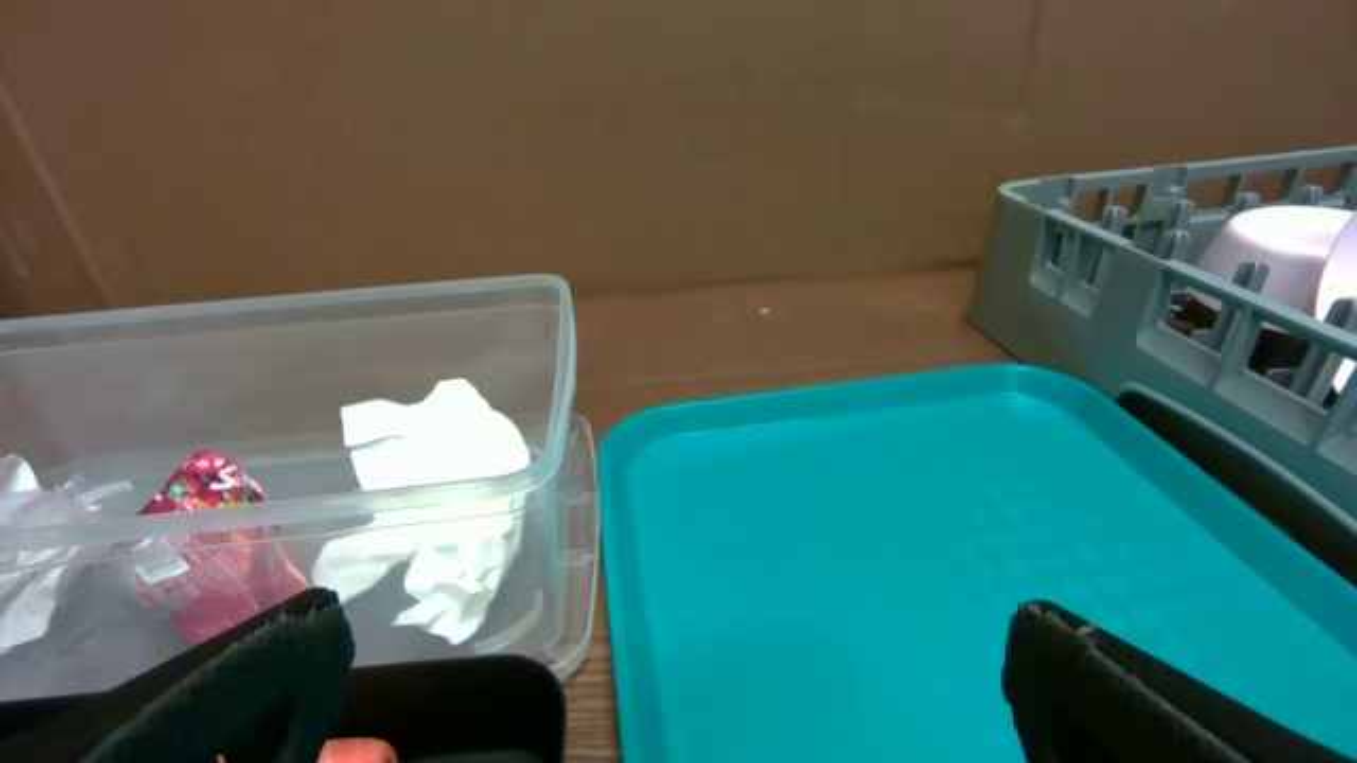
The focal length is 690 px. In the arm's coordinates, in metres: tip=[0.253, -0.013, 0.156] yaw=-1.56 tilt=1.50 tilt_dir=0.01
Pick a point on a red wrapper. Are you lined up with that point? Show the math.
Red wrapper: at (219, 583)
Where the gripper would land if it went straight down: below the image
Gap right in the image ≈ -0.162 m
Gap up in the image ≈ 0.104 m
Image right, in the arm's axes = (cos(yaw), sin(yaw)) = (cos(-1.56), sin(-1.56)) = (0.011, -1.000)
Image up, in the arm's axes = (-sin(yaw), cos(yaw)) = (1.000, 0.011)
Move = gap right · image right + gap up · image up = -0.162 · (0.011, -1.000) + 0.104 · (1.000, 0.011) = (0.102, 0.163) m
Target = tip + move = (0.253, -0.013) + (0.102, 0.163) = (0.355, 0.150) m
Distance to move = √(0.102² + 0.163²) = 0.192 m
Lined up (within 0.02 m)? 0.192 ≥ 0.02, so no
